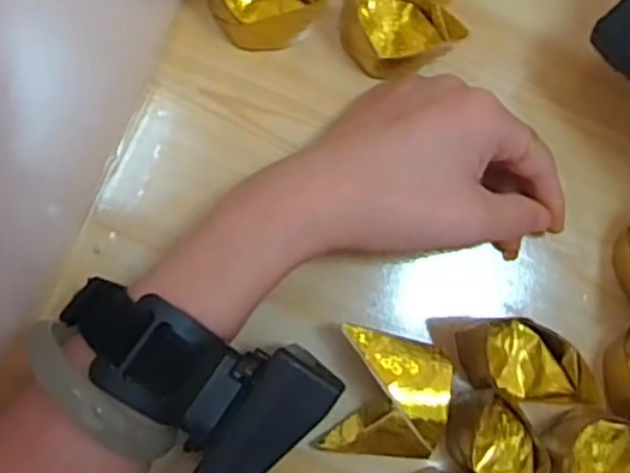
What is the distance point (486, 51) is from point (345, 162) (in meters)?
0.119

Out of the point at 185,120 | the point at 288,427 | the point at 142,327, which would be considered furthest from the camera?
the point at 185,120

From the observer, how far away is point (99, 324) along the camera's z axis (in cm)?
26.0

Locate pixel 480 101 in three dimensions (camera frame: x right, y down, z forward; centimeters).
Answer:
(6.4, -5.2, 27.9)

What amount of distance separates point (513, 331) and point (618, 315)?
0.060m

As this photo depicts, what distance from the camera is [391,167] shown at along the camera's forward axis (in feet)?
0.881

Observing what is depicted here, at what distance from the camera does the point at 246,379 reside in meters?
0.276

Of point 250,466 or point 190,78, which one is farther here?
point 190,78

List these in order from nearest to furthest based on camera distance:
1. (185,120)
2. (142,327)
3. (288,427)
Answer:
(142,327) < (288,427) < (185,120)

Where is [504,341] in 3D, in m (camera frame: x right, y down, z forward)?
(0.082, 0.045, 0.311)

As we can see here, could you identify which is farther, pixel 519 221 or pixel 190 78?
pixel 190 78

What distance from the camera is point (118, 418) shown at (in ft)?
0.835

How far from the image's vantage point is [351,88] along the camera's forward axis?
0.335 metres

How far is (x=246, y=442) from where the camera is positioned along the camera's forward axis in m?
0.276

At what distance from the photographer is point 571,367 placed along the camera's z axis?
300 millimetres

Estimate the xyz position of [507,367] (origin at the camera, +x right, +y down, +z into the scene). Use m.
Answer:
(0.082, 0.056, 0.309)

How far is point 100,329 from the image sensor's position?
0.258m

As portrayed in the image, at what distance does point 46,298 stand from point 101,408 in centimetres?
6.8

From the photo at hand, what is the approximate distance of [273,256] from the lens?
257mm

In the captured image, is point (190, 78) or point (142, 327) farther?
point (190, 78)

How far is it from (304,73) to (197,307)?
0.130 metres

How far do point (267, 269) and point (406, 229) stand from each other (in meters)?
0.054
